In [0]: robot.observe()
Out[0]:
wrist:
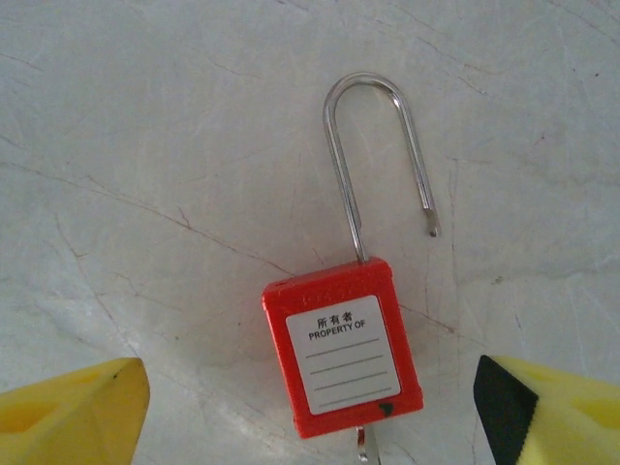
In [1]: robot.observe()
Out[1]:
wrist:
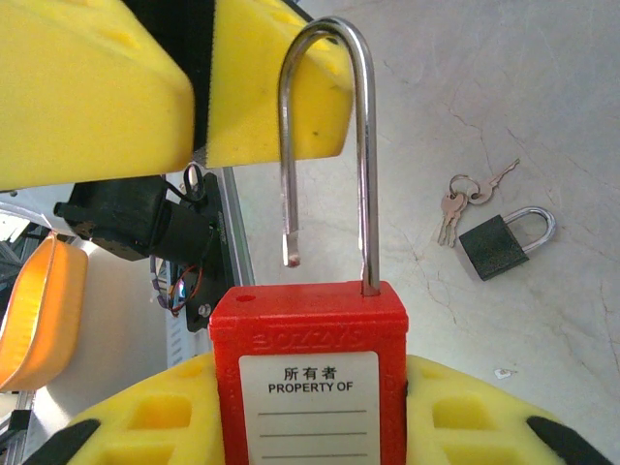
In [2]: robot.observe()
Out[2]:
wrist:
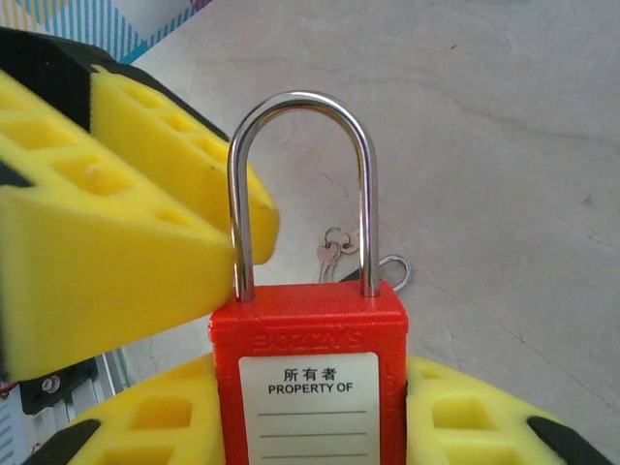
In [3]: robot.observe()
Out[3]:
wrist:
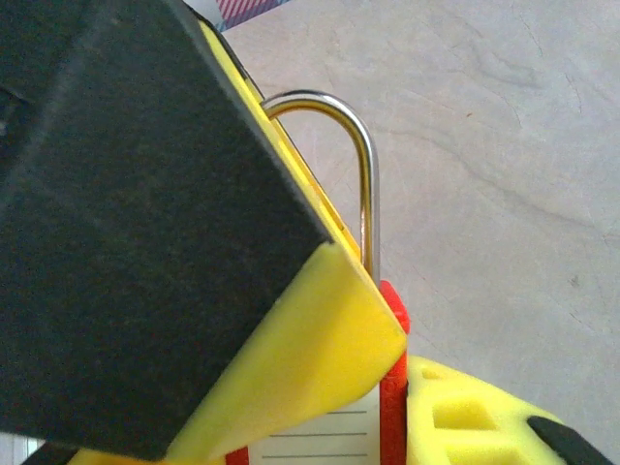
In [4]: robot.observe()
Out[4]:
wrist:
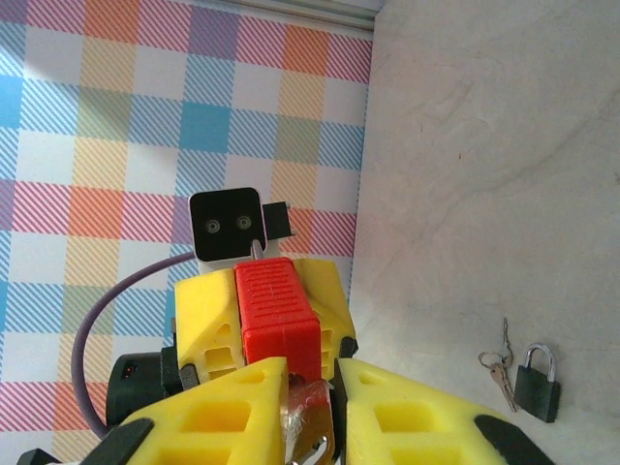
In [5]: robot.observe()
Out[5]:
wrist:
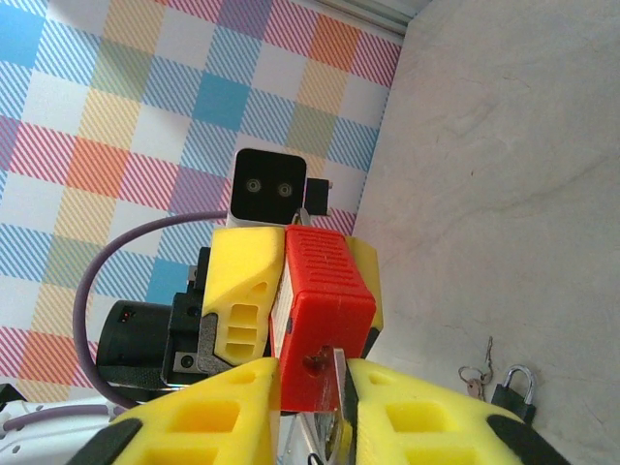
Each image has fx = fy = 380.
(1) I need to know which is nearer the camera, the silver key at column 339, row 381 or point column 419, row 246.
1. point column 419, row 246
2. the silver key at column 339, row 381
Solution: 2. the silver key at column 339, row 381
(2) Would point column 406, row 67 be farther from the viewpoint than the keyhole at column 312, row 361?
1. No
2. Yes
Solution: 2. Yes
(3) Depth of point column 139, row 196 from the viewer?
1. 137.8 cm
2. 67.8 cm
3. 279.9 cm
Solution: 2. 67.8 cm
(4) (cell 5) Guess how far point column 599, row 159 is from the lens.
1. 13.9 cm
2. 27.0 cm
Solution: 2. 27.0 cm
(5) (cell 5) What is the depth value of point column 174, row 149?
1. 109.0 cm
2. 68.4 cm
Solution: 2. 68.4 cm
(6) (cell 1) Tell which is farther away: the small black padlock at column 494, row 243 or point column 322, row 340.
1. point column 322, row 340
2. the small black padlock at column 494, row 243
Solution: 2. the small black padlock at column 494, row 243
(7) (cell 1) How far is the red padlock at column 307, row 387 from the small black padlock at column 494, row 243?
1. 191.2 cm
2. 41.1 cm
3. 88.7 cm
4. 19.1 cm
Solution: 4. 19.1 cm
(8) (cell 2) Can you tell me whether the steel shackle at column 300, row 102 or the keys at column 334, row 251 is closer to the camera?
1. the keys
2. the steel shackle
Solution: 2. the steel shackle
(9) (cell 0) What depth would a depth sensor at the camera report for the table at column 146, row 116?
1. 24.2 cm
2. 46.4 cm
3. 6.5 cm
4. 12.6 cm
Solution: 4. 12.6 cm
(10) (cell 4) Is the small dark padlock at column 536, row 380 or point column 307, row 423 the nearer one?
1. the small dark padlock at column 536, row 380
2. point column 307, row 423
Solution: 2. point column 307, row 423
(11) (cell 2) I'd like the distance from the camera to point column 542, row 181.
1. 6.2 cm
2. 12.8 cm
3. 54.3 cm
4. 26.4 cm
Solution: 4. 26.4 cm
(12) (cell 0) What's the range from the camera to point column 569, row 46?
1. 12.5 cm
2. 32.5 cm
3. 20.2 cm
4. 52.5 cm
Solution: 1. 12.5 cm
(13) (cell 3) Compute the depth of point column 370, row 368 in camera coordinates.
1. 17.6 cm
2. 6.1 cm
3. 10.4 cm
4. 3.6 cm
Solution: 2. 6.1 cm
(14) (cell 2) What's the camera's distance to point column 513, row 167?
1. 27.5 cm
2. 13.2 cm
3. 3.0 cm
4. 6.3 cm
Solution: 1. 27.5 cm
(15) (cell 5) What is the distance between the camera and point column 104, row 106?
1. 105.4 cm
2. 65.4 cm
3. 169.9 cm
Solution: 2. 65.4 cm
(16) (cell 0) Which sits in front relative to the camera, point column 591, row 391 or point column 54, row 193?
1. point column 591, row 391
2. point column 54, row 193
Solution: 1. point column 591, row 391
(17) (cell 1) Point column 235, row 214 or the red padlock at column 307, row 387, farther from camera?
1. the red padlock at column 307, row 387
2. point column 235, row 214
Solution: 2. point column 235, row 214
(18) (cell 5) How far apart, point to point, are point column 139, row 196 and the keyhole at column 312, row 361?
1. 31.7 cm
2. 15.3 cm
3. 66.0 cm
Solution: 3. 66.0 cm
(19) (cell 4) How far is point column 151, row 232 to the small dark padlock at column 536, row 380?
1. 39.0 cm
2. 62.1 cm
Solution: 2. 62.1 cm
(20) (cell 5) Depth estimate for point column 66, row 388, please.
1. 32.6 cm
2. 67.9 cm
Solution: 2. 67.9 cm
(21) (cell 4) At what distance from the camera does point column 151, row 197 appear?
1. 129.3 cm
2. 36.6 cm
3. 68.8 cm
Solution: 3. 68.8 cm
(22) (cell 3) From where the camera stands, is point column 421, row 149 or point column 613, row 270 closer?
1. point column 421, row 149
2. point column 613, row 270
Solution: 2. point column 613, row 270
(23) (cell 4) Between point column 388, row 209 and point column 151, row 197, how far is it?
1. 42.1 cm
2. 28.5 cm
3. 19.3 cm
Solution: 1. 42.1 cm
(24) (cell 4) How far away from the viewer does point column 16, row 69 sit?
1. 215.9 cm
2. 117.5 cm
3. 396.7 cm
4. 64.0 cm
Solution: 4. 64.0 cm
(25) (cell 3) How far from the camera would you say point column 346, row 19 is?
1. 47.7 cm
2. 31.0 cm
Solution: 1. 47.7 cm
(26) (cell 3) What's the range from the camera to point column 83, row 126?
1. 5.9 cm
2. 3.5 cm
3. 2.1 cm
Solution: 2. 3.5 cm
